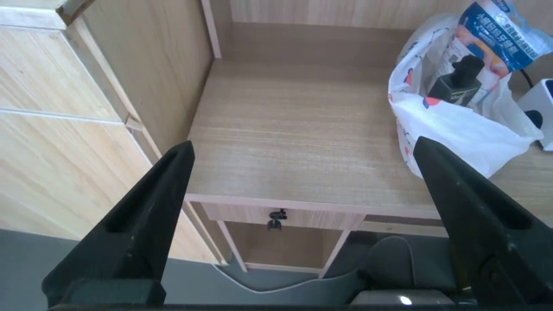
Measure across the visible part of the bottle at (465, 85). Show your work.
True span ≈ 5.1 cm
Opposite edges: (449, 73), (475, 93)
Apparent span = sqrt((475 - 449)^2 + (93 - 73)^2) = 33 px
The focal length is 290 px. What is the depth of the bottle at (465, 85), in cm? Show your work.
Depth = focal length * true span / apparent span = 290 * 5.1 / 33 = 44.8 cm
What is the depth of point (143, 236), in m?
0.083
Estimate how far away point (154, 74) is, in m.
0.402
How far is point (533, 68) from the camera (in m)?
0.600
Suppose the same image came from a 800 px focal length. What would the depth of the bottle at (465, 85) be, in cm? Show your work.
Depth = focal length * true span / apparent span = 800 * 5.1 / 33 = 123.6 cm
